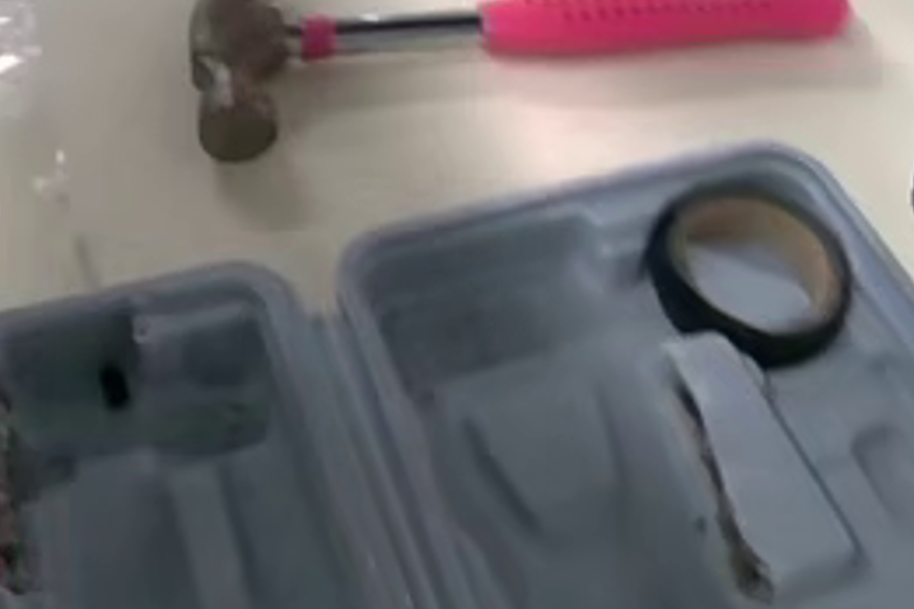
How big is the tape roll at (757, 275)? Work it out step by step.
True size: about 4.4 cm
Edges: (652, 230), (845, 313)
Apparent size = sqrt((845 - 652)^2 + (313 - 230)^2) = 210 px
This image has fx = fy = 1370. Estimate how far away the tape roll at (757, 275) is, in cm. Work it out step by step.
Distance from the camera = focal length * true size / apparent size = 1370 * 4.4 / 210 = 28.7 cm
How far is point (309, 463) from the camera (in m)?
0.27
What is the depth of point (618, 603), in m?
0.25
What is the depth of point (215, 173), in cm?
33.6
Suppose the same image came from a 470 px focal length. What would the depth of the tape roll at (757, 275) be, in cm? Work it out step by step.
Distance from the camera = focal length * true size / apparent size = 470 * 4.4 / 210 = 9.8 cm
